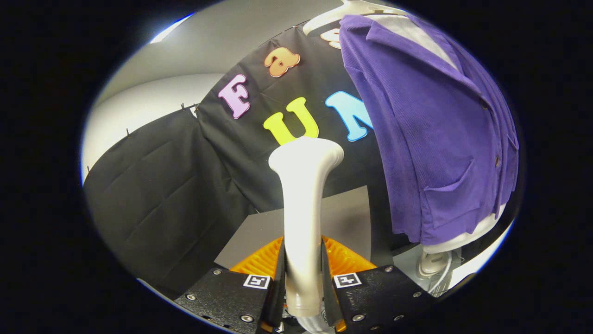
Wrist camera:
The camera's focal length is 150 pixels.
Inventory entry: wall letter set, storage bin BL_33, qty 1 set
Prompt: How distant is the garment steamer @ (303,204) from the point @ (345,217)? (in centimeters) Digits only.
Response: 23.7

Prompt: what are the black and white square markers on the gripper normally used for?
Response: They're normally used as visual tags so a camera can track position and orientation.

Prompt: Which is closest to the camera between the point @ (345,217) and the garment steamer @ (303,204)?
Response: garment steamer

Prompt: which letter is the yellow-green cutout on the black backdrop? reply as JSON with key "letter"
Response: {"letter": "U"}

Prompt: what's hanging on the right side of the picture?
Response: It's a purple jacket or cardigan.

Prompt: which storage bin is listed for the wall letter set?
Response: The wall letter set is listed in storage bin BL_33.

